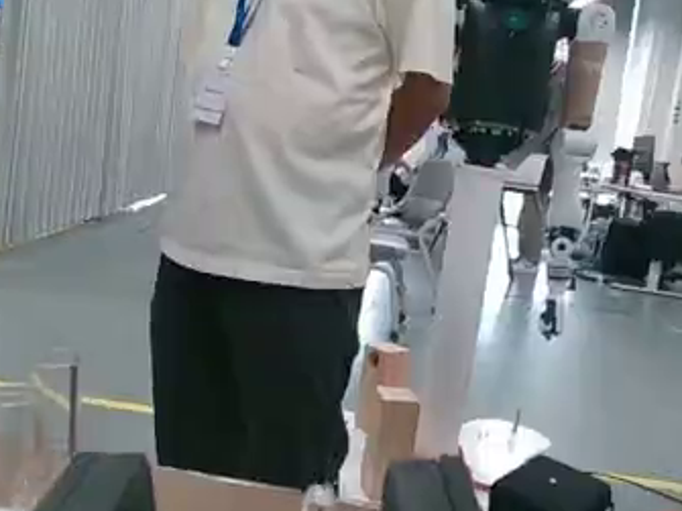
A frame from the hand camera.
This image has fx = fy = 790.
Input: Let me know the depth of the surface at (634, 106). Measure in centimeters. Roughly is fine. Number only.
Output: 738
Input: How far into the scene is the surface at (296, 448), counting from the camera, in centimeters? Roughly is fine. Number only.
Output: 108
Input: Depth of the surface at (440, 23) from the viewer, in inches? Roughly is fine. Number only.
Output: 39
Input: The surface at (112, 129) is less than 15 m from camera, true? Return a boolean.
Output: true
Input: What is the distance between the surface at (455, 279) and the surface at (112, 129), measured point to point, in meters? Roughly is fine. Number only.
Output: 4.55
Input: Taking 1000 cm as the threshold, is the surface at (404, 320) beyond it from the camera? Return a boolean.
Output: false
